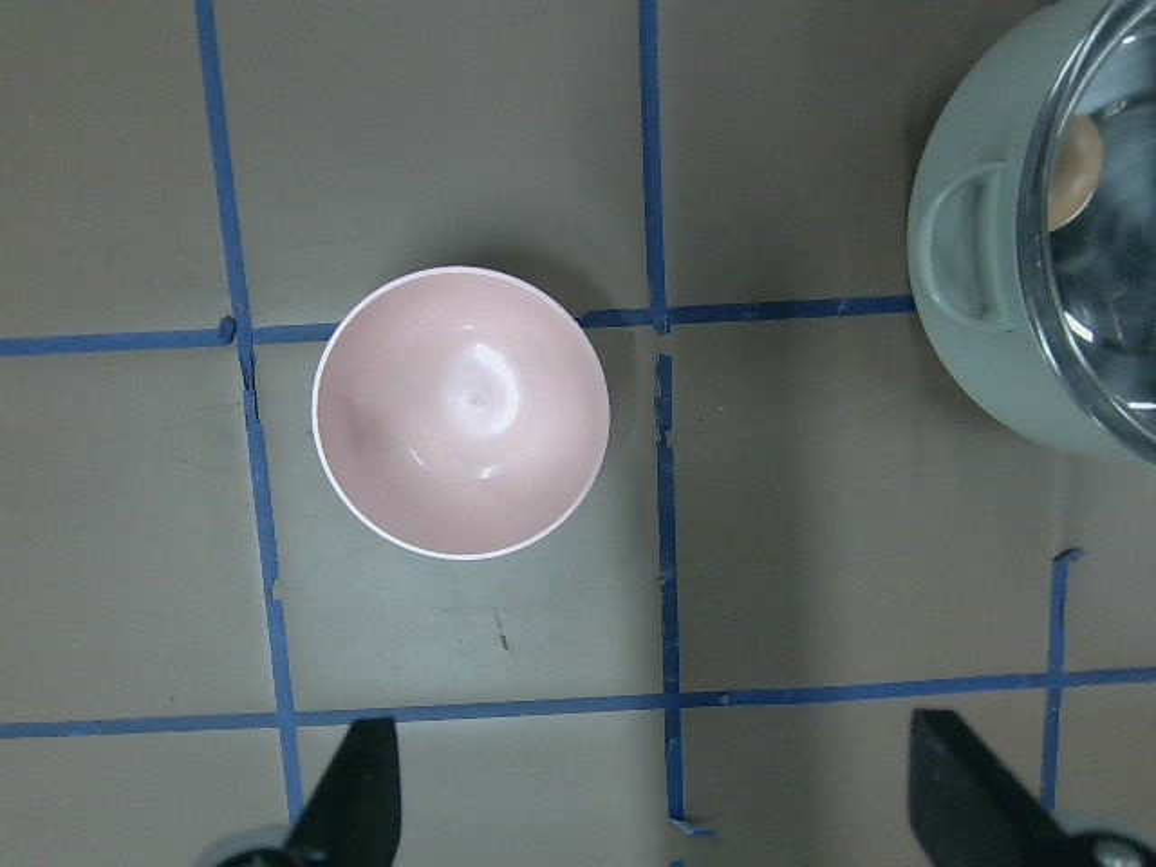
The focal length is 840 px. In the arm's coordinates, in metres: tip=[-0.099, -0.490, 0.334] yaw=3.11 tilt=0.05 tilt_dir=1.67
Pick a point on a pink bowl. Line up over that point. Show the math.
Pink bowl: pixel (463, 405)
Going straight down, the gripper lands at: (603, 463)
Error right in the image ≈ -0.079 m
Error up in the image ≈ 0.024 m
Image right, in the arm's axes = (cos(yaw), sin(yaw)) = (cos(3.11), sin(3.11)) = (-1.000, 0.032)
Image up, in the arm's axes = (-sin(yaw), cos(yaw)) = (-0.032, -1.000)
Move = error right × image right + error up × image up = -0.079 × (-1.000, 0.032) + 0.024 × (-0.032, -1.000) = (0.078, -0.027) m
New position = tip + move = (-0.099, -0.490) + (0.078, -0.027) = (-0.021, -0.517) m
Length of the move = √(0.078² + (-0.027)²) = 0.083 m
Lined up before the move (within 0.02 m)? 0.083 ≥ 0.02, so no
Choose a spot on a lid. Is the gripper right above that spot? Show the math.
Lid: pixel (1090, 271)
Going straight down, the gripper lands at: (603, 463)
Error right in the image ≈ 0.258 m
Error up in the image ≈ 0.095 m
Image right, in the arm's axes = (cos(yaw), sin(yaw)) = (cos(3.11), sin(3.11)) = (-1.000, 0.032)
Image up, in the arm's axes = (-sin(yaw), cos(yaw)) = (-0.032, -1.000)
Move = error right × image right + error up × image up = 0.258 × (-1.000, 0.032) + 0.095 × (-0.032, -1.000) = (-0.261, -0.087) m
New position = tip + move = (-0.099, -0.490) + (-0.261, -0.087) = (-0.360, -0.577) m
Length of the move = √((-0.261)² + (-0.087)²) = 0.275 m
Lined up (within 0.02 m)? 0.275 ≥ 0.02, so no
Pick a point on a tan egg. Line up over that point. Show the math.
Tan egg: pixel (1077, 170)
Going straight down, the gripper lands at: (603, 463)
Error right in the image ≈ 0.225 m
Error up in the image ≈ 0.141 m
Image right, in the arm's axes = (cos(yaw), sin(yaw)) = (cos(3.11), sin(3.11)) = (-1.000, 0.032)
Image up, in the arm's axes = (-sin(yaw), cos(yaw)) = (-0.032, -1.000)
Move = error right × image right + error up × image up = 0.225 × (-1.000, 0.032) + 0.141 × (-0.032, -1.000) = (-0.230, -0.134) m
New position = tip + move = (-0.099, -0.490) + (-0.230, -0.134) = (-0.329, -0.624) m
Length of the move = √((-0.230)² + (-0.134)²) = 0.266 m
Lined up before the move (within 0.02 m)? 0.266 ≥ 0.02, so no
